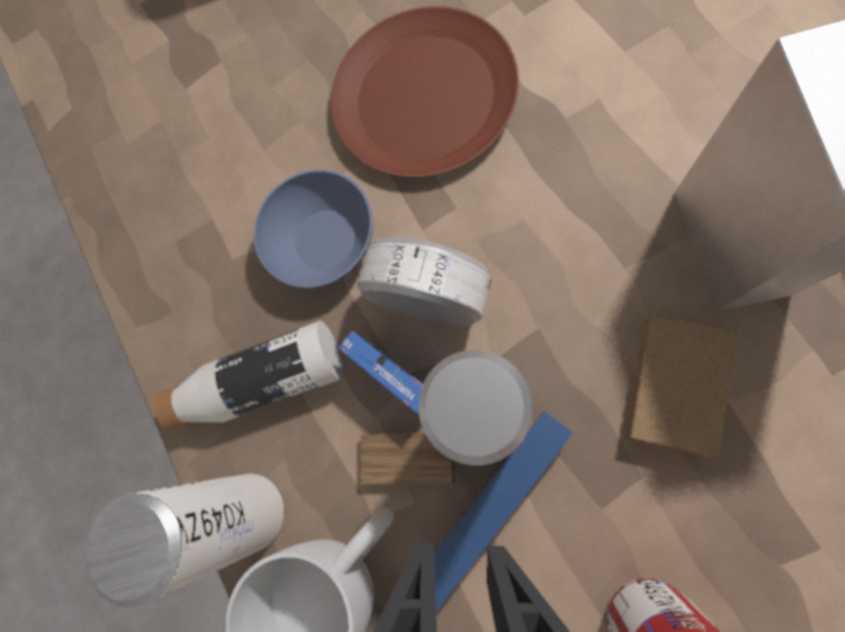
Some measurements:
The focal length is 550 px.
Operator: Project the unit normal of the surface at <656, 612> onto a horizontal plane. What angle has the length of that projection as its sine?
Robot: 90°
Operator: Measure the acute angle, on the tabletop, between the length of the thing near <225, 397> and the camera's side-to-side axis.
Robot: 19°
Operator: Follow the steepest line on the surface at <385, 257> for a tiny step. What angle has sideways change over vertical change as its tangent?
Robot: 63°
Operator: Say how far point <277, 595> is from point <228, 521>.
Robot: 9 cm
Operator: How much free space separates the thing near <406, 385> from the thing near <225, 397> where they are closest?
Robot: 1 cm
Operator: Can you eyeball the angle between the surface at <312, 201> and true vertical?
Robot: 47°
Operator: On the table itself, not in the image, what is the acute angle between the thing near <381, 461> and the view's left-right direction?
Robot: 2°
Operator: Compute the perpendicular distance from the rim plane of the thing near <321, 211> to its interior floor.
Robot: 3 cm
